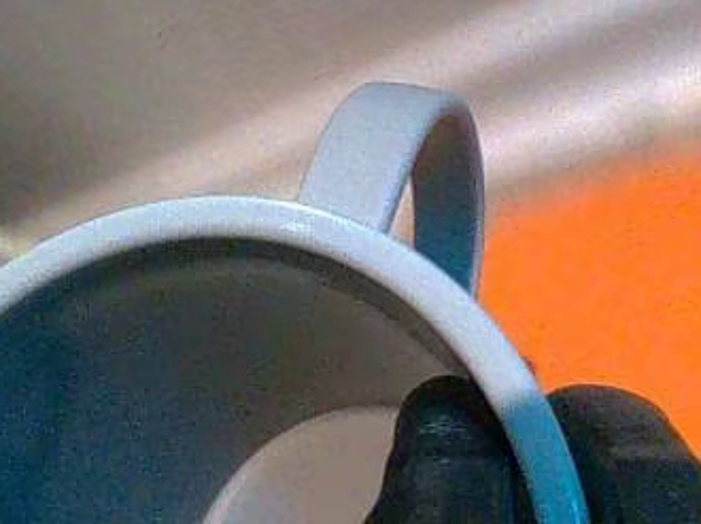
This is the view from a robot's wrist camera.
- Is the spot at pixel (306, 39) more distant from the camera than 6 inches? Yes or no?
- yes
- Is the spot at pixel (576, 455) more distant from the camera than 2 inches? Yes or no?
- yes
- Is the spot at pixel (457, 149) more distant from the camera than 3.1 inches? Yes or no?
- yes
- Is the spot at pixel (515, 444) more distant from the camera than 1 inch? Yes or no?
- yes
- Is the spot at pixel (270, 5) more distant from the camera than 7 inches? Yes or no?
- yes
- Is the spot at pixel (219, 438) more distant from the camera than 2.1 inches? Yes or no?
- yes
